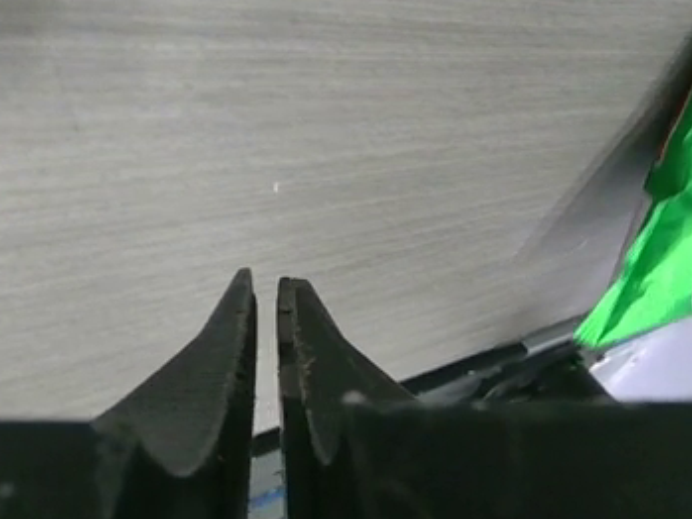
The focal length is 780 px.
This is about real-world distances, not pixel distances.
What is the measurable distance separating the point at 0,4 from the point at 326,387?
0.100m

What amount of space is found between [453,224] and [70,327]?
6.76 inches

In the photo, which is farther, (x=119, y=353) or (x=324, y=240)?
(x=324, y=240)

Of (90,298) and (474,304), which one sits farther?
(474,304)

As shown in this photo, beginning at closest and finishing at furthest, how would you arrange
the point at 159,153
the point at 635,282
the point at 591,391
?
the point at 159,153 → the point at 635,282 → the point at 591,391

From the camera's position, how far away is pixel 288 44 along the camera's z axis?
0.192m

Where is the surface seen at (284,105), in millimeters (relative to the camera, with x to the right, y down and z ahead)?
(-17, -42, 210)

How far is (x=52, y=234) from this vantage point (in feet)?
0.637

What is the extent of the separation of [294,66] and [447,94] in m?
0.072

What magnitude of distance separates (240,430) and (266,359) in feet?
0.806

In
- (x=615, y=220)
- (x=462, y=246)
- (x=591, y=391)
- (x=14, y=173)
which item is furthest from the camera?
(x=591, y=391)

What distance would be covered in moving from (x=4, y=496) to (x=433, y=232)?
305 millimetres

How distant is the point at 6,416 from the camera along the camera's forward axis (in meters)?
0.247

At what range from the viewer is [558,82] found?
0.970 feet

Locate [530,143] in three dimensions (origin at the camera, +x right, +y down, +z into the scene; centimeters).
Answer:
(7.5, -4.8, 32.2)

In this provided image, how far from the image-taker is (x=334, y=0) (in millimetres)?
190

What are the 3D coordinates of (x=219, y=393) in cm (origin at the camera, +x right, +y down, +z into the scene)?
(-1.4, 1.5, 8.8)

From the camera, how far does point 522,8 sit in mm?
243

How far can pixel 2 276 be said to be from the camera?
19.6 cm

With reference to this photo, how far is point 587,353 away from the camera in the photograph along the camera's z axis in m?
0.675

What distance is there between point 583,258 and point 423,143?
261 mm

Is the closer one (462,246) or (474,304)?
(462,246)

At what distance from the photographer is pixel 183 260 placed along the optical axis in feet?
0.780
